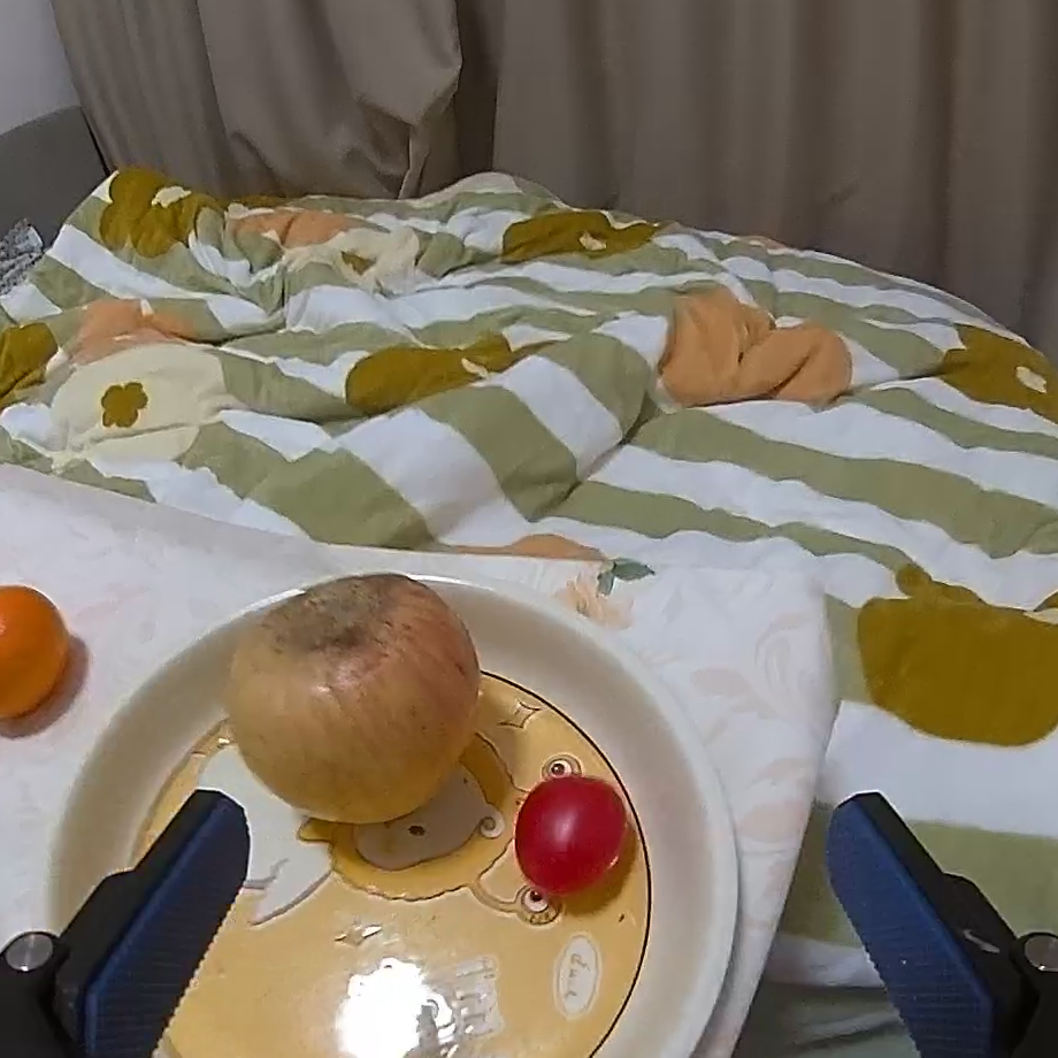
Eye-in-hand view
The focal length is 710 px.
(1) What's the small red tomato at (572, 822)'s width? Report lengths in inches. No need to be exact.
Solution: 1
(2) Find the depth of the orange at (9, 645). Report lengths in inches. No need to be exact.
Solution: 9
